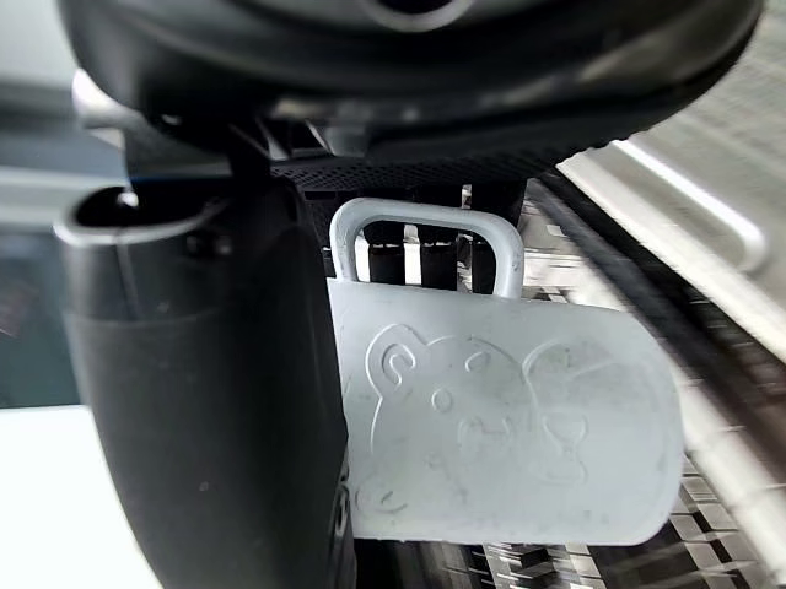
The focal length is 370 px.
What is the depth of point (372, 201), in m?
0.103
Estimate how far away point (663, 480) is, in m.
0.092
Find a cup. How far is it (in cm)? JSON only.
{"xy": [502, 425], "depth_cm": 9.0}
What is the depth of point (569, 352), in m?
0.097
